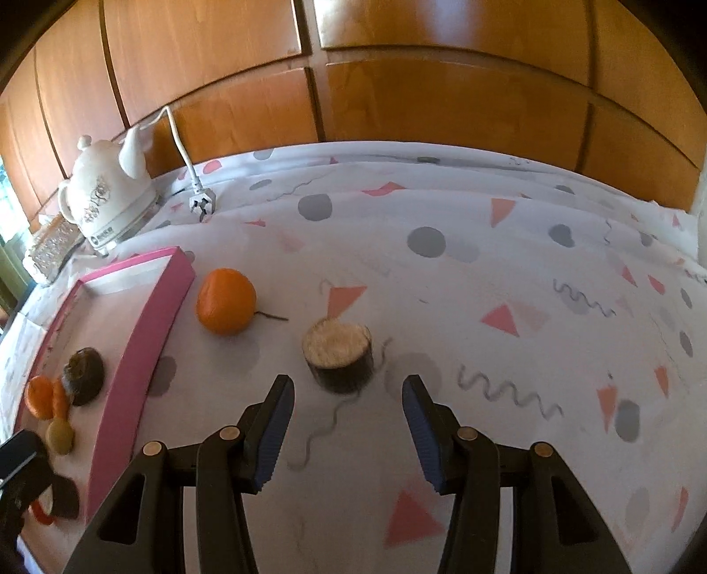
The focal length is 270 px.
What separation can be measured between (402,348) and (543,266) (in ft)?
0.47

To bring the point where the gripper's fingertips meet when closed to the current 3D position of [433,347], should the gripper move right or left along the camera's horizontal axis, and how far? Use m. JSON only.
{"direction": "right", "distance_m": 0.048}

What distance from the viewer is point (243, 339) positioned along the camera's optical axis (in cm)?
15.9

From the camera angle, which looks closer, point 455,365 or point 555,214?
point 455,365

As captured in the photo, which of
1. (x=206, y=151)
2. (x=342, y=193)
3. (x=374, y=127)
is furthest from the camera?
(x=206, y=151)

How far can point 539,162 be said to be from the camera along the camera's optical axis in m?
0.26

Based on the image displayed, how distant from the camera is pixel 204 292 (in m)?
0.15

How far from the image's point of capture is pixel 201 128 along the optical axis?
0.32 m

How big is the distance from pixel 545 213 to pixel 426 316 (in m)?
0.16

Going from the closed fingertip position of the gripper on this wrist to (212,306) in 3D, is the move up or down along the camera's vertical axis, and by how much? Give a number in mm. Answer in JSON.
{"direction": "up", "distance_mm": 38}

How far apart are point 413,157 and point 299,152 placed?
0.488 ft

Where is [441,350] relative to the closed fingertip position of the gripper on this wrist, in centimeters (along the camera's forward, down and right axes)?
(1.6, -1.3, 5.2)

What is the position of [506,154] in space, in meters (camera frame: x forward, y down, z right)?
(0.282, -0.212, 0.219)

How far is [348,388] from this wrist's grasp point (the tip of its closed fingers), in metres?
0.004

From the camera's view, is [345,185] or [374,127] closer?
[345,185]

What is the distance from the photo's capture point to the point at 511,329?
0.15 metres

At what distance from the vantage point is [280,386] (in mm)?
106

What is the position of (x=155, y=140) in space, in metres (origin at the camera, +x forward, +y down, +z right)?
(0.327, -0.303, -0.344)

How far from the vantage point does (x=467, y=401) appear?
12.4cm

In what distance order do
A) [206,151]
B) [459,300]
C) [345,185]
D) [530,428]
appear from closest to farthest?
[530,428] → [459,300] → [345,185] → [206,151]

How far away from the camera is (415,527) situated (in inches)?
3.39

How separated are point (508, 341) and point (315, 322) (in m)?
0.12

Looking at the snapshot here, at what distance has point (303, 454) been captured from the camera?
113 mm

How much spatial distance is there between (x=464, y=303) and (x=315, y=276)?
0.10 meters

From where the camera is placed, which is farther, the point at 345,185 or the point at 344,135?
the point at 344,135

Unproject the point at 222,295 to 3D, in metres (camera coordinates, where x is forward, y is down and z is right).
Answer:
(0.143, -0.008, -0.071)

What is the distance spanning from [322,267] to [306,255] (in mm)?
19
